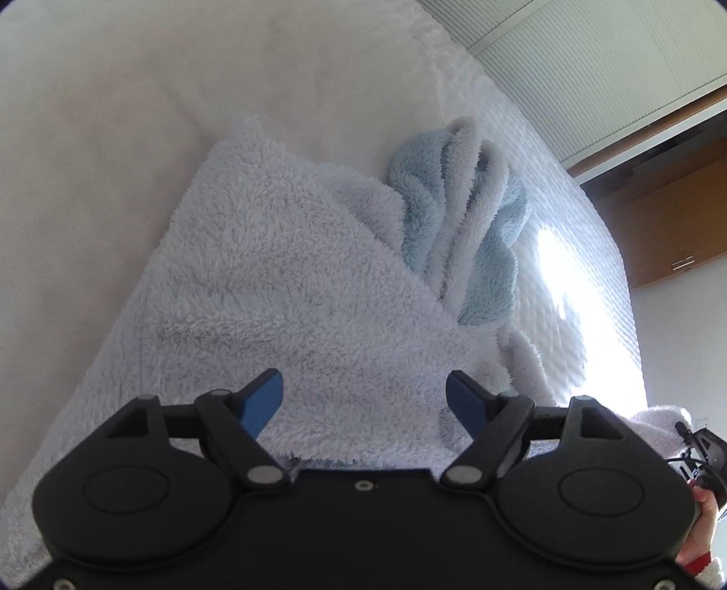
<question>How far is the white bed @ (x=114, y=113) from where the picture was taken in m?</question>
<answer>Roughly 0.177 m</answer>
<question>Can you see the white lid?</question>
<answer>No</answer>
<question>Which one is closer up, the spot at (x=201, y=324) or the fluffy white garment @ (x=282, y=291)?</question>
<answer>The spot at (x=201, y=324)</answer>
